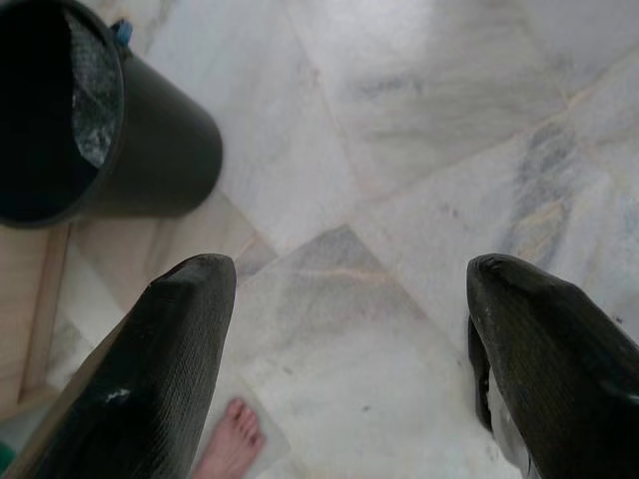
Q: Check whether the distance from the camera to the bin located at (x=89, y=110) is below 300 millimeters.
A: no
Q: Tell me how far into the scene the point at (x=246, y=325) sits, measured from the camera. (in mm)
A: 723
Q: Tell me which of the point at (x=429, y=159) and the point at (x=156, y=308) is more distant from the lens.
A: point at (x=429, y=159)
